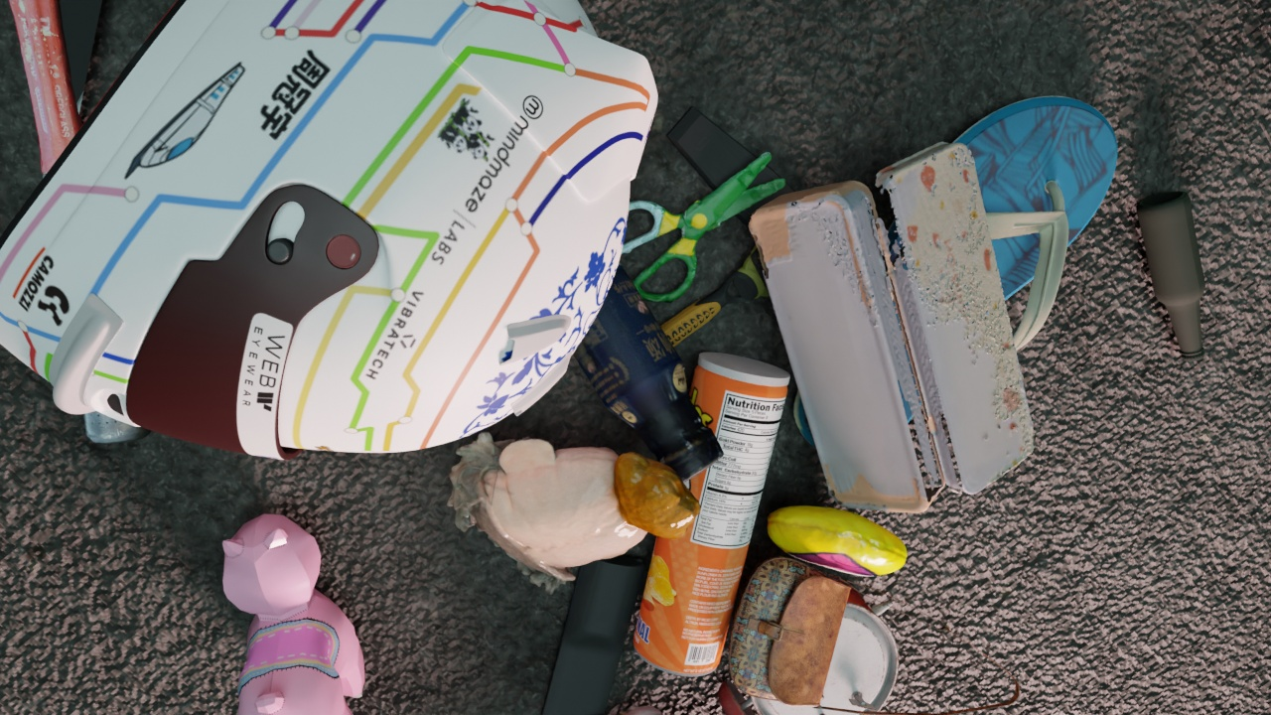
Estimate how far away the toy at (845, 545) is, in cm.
62.2
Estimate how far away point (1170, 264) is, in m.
0.631
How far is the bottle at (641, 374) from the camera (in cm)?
56.8
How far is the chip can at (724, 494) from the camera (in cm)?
61.8
